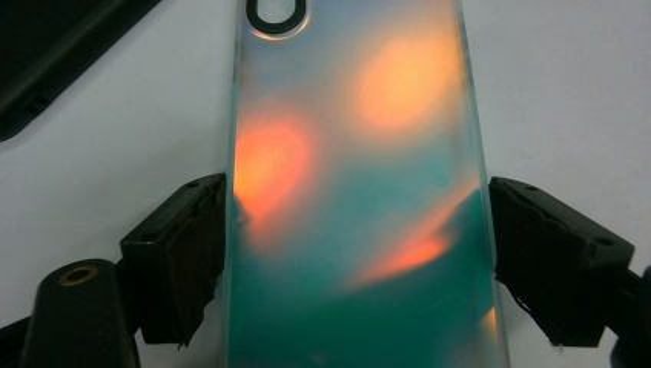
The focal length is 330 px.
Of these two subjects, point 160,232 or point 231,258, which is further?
point 231,258

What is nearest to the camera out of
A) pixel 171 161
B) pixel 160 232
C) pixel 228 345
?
pixel 160 232

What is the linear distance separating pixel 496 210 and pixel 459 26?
0.070 m

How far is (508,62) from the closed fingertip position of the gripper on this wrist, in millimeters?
74

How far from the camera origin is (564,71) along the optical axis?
0.114m

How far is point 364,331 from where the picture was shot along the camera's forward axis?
3.30 inches

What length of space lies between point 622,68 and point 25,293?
20.5 centimetres

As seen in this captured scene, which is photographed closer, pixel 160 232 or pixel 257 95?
pixel 160 232

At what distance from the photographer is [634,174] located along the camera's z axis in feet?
0.348

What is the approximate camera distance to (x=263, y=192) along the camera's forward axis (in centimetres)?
9.1

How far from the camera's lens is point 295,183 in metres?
0.091

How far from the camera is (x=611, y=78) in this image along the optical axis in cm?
11.4

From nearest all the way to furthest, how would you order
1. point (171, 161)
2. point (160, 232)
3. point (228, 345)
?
point (160, 232) < point (228, 345) < point (171, 161)

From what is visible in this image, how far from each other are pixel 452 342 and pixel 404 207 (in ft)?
0.117

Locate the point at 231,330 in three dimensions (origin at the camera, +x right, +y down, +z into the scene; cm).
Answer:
(-2.4, 3.7, 8.4)

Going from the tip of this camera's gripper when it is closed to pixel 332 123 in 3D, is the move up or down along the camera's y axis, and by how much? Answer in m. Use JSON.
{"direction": "up", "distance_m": 0.025}

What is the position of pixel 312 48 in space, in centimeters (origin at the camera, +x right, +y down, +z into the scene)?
(-0.4, -4.1, 9.9)

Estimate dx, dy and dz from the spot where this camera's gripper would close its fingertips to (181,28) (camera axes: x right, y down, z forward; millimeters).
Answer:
(-61, -63, 4)

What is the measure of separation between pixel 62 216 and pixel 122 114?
37 millimetres

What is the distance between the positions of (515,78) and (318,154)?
0.076 m

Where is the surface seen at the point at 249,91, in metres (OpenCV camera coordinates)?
(-0.023, -0.029, 0.102)

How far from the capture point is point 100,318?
49mm

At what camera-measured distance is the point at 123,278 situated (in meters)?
0.062

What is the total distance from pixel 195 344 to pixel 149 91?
0.269ft

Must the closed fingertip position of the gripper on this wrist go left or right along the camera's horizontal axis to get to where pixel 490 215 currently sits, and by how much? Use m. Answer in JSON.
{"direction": "right", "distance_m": 0.035}

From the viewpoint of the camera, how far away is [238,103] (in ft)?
0.350

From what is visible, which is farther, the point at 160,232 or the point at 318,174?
the point at 318,174
